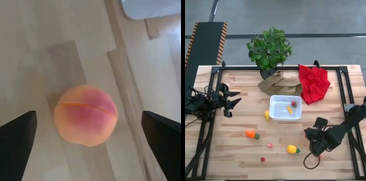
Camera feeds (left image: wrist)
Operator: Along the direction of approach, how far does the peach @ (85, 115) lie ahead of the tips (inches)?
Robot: Approx. 0.5 inches
